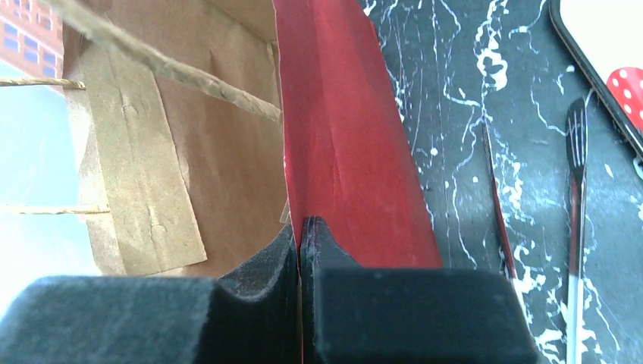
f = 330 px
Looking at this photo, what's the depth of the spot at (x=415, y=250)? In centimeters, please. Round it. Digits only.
26
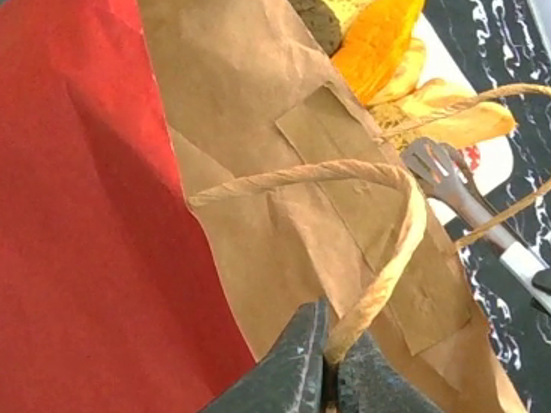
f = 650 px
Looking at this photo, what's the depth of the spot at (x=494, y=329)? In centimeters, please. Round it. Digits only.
67
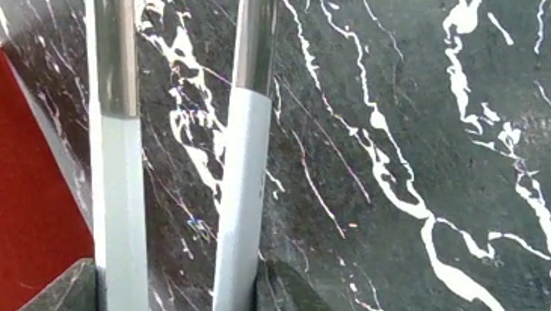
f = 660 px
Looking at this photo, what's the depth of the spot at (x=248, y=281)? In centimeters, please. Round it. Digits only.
13
